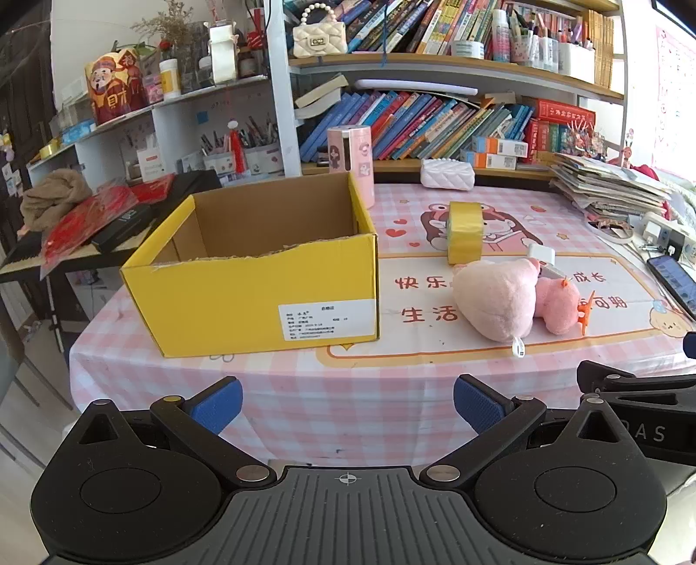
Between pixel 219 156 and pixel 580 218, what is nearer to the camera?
pixel 580 218

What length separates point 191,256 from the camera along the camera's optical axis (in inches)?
16.00

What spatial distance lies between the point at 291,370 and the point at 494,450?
256 millimetres

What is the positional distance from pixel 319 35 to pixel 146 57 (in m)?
0.672

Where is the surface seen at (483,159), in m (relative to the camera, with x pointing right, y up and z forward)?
(0.343, 0.361, 0.730)

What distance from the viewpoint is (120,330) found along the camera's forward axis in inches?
14.33

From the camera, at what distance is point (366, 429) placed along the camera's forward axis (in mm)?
335

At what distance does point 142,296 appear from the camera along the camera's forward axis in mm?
268

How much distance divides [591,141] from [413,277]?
2.554ft

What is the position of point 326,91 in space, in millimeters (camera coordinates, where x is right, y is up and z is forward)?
(-58, 516, 685)

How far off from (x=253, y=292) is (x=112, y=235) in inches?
20.89

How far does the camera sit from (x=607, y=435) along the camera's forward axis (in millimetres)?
65

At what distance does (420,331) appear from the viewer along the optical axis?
13.20 inches

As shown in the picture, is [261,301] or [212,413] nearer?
[212,413]

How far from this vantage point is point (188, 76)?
0.700 meters

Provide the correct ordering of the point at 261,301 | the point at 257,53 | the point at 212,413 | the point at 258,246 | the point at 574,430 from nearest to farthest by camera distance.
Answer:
the point at 574,430 → the point at 212,413 → the point at 261,301 → the point at 258,246 → the point at 257,53

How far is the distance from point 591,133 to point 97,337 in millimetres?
1223

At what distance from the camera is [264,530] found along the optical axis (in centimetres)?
4.3

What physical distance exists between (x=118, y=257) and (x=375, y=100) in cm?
72.4

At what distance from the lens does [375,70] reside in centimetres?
69.3

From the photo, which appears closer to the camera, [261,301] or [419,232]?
[261,301]

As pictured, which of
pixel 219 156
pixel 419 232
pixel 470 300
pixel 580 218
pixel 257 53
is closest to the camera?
pixel 470 300

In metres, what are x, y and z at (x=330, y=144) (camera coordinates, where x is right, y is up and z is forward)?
(-0.036, 0.291, 0.556)
